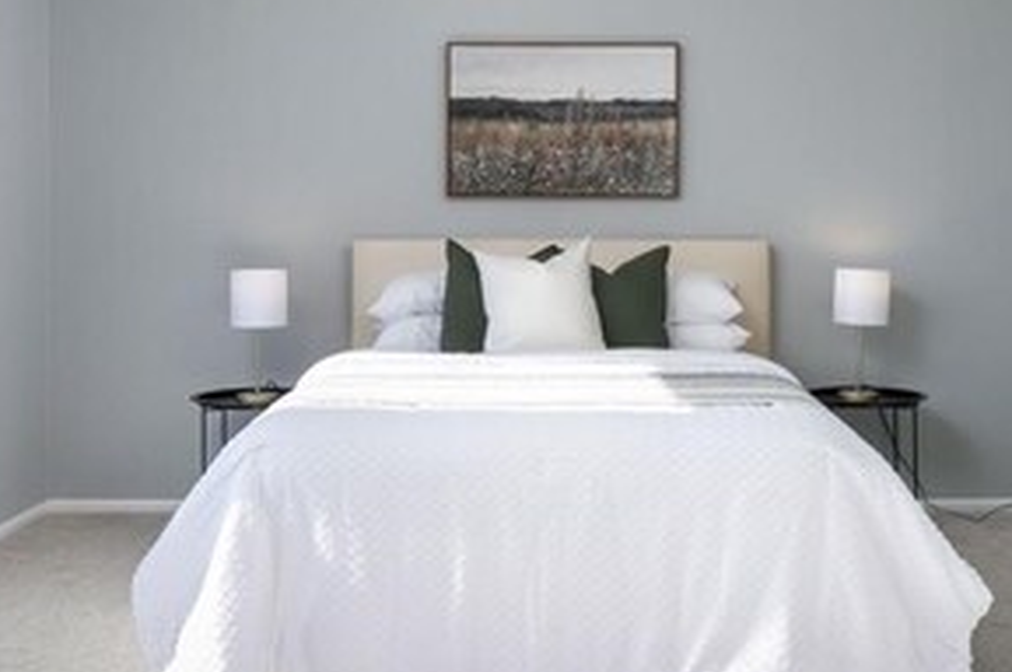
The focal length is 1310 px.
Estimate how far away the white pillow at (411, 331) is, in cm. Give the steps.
Endpoints: (376, 334), (440, 334)
Actual size ≈ 23.5 cm
Size in pixels = 440 - 376 = 64 px
Depth = focal length · actual size / size in pixels = 1310 · 23.5 / 64 = 481.0 cm
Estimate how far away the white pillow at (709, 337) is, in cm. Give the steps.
Endpoints: (669, 337), (749, 337)
Actual size ≈ 29.9 cm
Size in pixels = 749 - 669 = 80 px
Depth = focal length · actual size / size in pixels = 1310 · 29.9 / 80 = 489.6 cm
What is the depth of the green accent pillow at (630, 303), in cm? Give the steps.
Endpoints: (657, 246), (656, 349)
Actual size ≈ 37.9 cm
Size in pixels = √((657 - 656)² + (349 - 246)²) = 103 px
Depth = focal length · actual size / size in pixels = 1310 · 37.9 / 103 = 482.0 cm
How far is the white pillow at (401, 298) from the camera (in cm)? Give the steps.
Endpoints: (370, 306), (443, 293)
Actual size ≈ 27.8 cm
Size in pixels = √((443 - 370)² + (306 - 293)²) = 74 px
Depth = focal length · actual size / size in pixels = 1310 · 27.8 / 74 = 492.1 cm
